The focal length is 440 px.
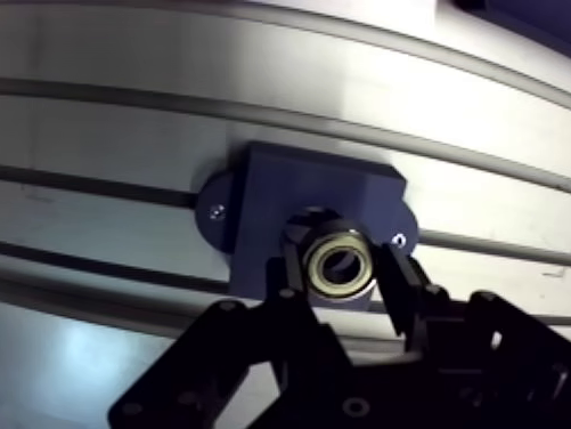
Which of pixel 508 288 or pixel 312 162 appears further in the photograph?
pixel 508 288

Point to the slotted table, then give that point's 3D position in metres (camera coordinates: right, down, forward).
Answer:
[34, 148], at (-0.135, -0.036, 0.206)

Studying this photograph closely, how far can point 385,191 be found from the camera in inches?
8.00

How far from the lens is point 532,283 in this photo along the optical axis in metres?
0.26

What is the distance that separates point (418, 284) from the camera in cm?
14.2

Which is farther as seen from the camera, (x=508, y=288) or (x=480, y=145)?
(x=508, y=288)

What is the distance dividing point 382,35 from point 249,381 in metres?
0.22

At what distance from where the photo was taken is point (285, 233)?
0.667 ft

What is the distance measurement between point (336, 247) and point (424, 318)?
0.06 metres

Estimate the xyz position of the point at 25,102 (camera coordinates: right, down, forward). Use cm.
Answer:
(-13.6, -6.0, 19.6)

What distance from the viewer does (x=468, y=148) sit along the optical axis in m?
0.22

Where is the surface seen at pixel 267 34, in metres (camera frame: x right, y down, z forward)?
(-0.008, -0.085, 0.194)

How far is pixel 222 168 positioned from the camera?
219mm

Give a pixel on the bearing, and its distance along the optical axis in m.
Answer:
(339, 261), 0.182 m

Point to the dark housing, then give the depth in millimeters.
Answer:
(279, 200), 202 millimeters

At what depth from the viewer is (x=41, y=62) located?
0.19 meters

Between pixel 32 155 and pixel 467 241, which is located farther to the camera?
pixel 467 241

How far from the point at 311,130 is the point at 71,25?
13.4 cm

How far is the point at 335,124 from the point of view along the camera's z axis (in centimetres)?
21.7

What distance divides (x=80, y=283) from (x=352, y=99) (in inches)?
7.37
